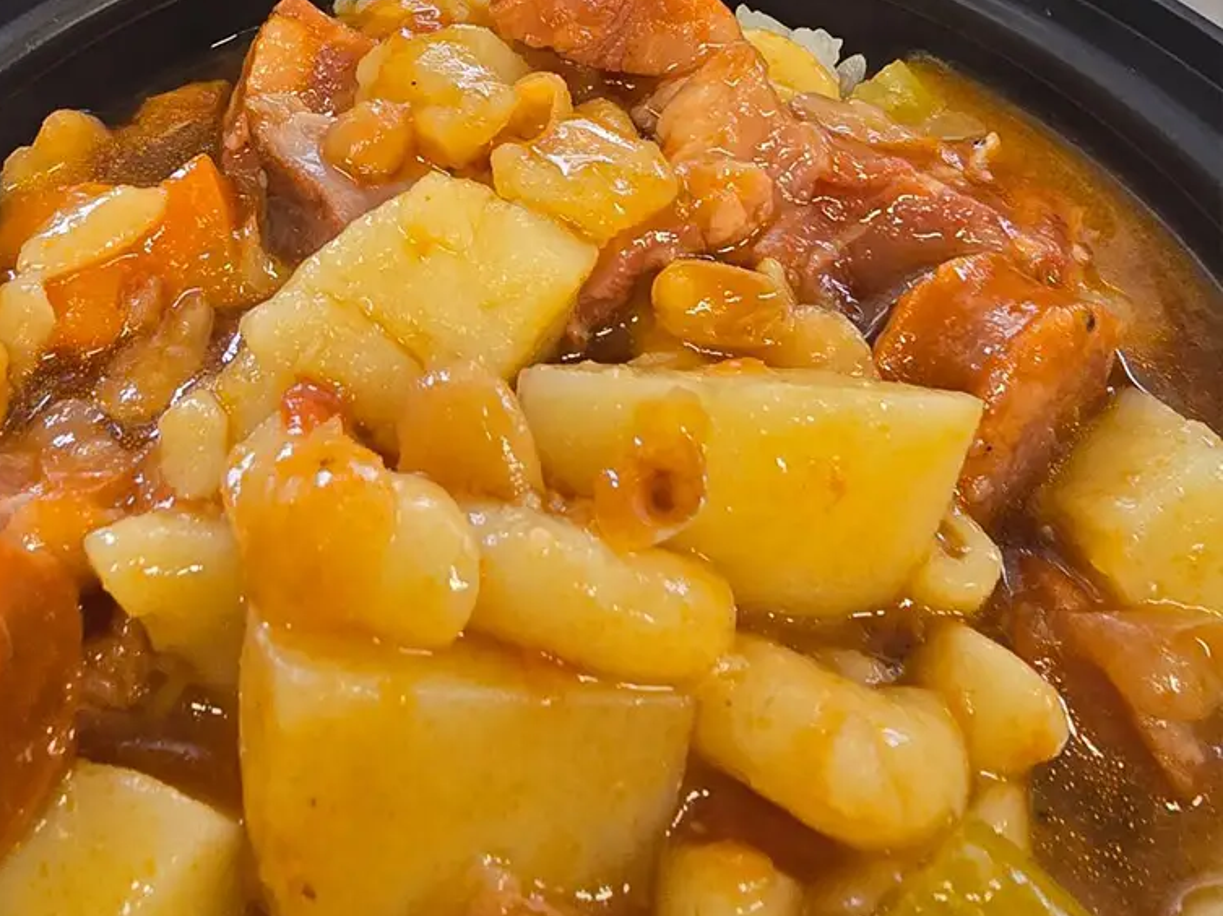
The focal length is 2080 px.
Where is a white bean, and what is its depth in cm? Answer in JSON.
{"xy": [832, 746], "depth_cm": 13.7}
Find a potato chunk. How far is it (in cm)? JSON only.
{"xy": [775, 471], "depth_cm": 14.5}
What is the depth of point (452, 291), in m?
0.156
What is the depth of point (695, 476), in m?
0.143
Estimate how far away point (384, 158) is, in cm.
16.7
